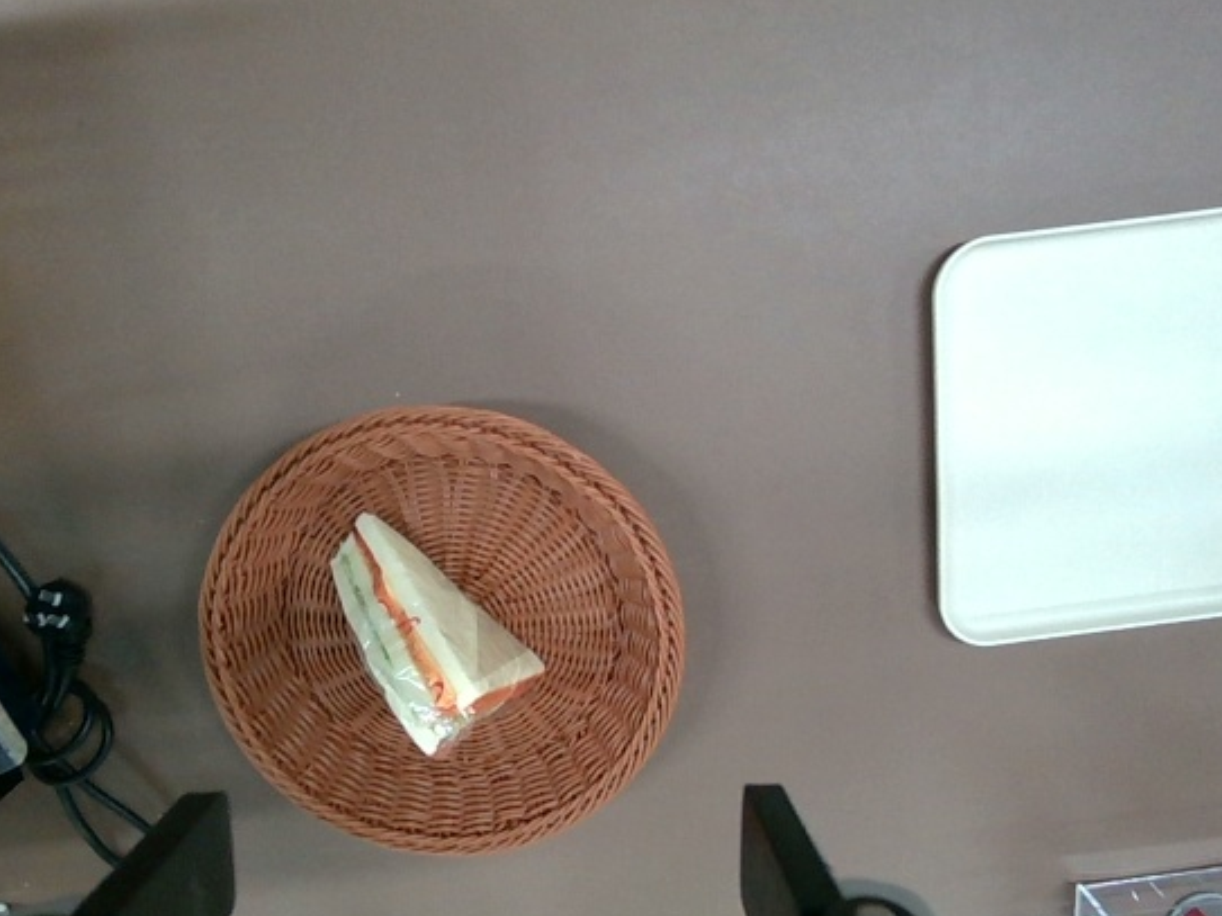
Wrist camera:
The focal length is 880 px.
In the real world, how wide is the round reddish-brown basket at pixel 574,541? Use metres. 0.291 m
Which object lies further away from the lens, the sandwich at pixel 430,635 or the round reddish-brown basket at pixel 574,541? the round reddish-brown basket
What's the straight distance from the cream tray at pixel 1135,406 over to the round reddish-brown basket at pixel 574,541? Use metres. 0.367 m
